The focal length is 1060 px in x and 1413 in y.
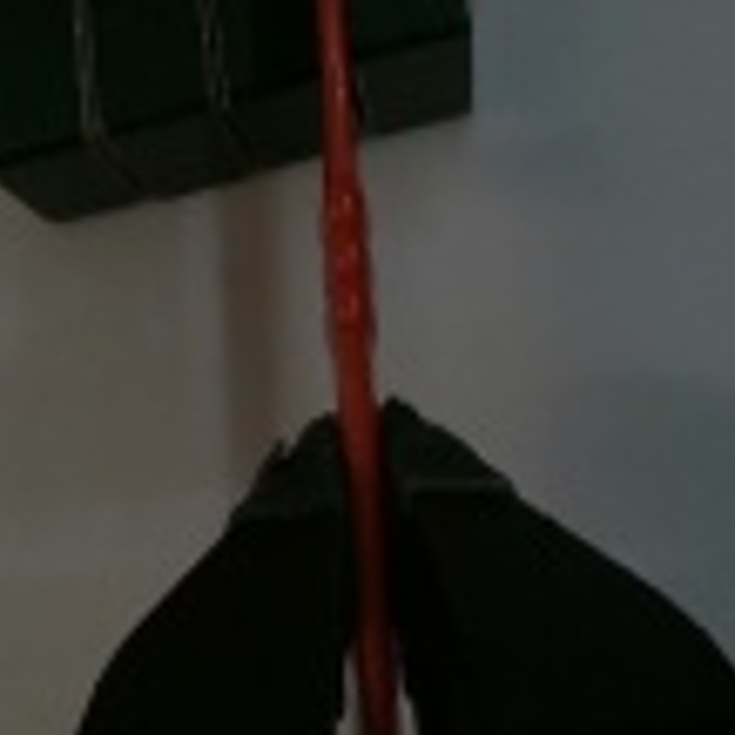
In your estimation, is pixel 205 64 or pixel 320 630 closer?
pixel 320 630

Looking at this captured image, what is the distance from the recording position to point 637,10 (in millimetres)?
209

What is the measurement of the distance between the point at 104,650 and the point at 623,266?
116 millimetres

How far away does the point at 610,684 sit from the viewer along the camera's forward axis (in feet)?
0.27

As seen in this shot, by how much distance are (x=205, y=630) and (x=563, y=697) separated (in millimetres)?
30

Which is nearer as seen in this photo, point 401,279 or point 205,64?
point 205,64

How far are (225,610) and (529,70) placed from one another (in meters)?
0.14

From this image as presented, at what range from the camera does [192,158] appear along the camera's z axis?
7.70 inches

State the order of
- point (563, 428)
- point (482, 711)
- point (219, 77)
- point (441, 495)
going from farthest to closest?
1. point (563, 428)
2. point (219, 77)
3. point (441, 495)
4. point (482, 711)

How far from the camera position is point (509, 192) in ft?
0.68

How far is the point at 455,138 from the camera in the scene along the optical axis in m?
0.21

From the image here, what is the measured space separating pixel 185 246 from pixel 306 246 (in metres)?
0.03

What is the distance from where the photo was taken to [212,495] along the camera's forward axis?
208mm

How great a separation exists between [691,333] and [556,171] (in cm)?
3.4

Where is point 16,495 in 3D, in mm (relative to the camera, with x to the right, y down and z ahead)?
(-72, 20, 211)

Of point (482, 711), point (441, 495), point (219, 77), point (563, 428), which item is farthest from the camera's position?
point (563, 428)

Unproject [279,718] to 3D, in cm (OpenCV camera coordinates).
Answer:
(-0.7, 2.0, 8.0)

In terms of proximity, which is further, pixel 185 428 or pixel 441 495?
pixel 185 428

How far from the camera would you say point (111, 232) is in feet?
0.70

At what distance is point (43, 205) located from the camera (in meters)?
0.20

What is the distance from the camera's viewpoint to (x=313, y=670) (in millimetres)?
85

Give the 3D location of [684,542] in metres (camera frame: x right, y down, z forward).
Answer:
(0.059, 0.024, 0.199)

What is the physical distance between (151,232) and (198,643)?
0.14 m
